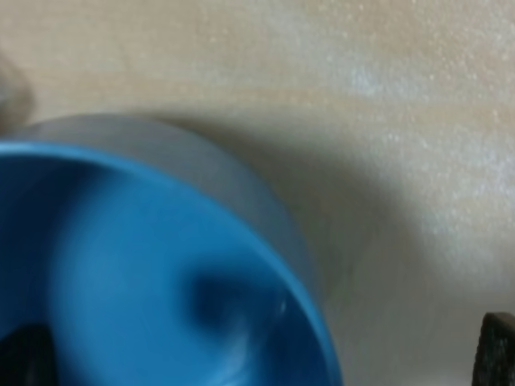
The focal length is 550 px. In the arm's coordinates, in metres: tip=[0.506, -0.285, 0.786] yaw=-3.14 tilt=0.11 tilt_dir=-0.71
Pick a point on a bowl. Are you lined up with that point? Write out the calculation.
Bowl: at (140, 298)
Spot straight below the gripper: (267, 268)
Error right in the picture ≈ -0.039 m
Error up in the picture ≈ -0.012 m
Picture right, in the arm's axes = (cos(yaw), sin(yaw)) = (cos(-3.14), sin(-3.14)) = (-1.000, -0.002)
Picture up, in the arm's axes = (-sin(yaw), cos(yaw)) = (0.002, -1.000)
Move = error right × picture right + error up × picture up = -0.039 × (-1.000, -0.002) + (-0.012) × (0.002, -1.000) = (0.039, 0.012) m
New position = tip + move = (0.506, -0.285) + (0.039, 0.012) = (0.545, -0.273) m
Length of the move = √(0.039² + 0.012²) = 0.041 m
Lined up (within 0.02 m)? 0.041 ≥ 0.02, so no
